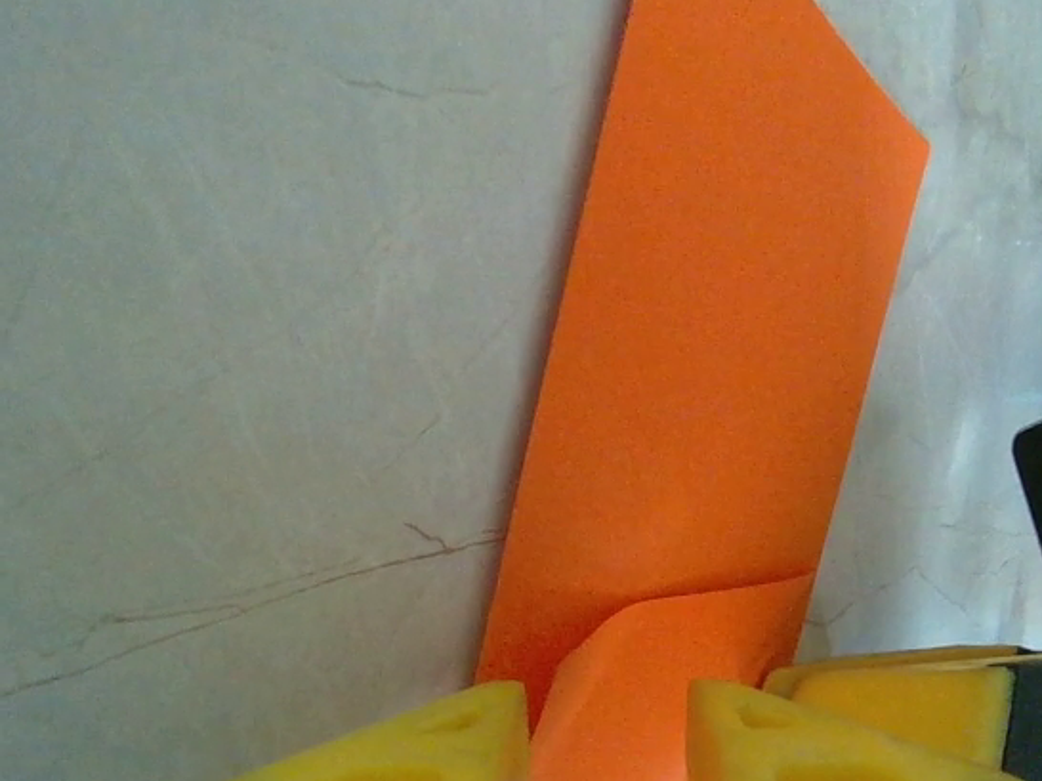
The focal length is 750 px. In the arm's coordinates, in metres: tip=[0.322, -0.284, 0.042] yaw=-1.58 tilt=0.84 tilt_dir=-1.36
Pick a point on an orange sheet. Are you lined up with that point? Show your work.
Orange sheet: at (756, 178)
Spot straight below the gripper: (497, 658)
Gap right in the image: about 0.055 m
Gap up in the image: about 0.066 m
Image right, in the arm's axes = (cos(yaw), sin(yaw)) = (cos(-1.58), sin(-1.58)) = (-0.009, -1.000)
Image up, in the arm's axes = (-sin(yaw), cos(yaw)) = (1.000, -0.009)
Move = gap right * image right + gap up * image up = 0.055 * (-0.009, -1.000) + 0.066 * (1.000, -0.009) = (0.066, -0.056) m
New position = tip + move = (0.322, -0.284) + (0.066, -0.056) = (0.388, -0.340) m
Distance to move = sqrt(0.066^2 + (-0.056)^2) = 0.087 m
Lined up (within 0.02 m)? 0.087 >= 0.02, so no
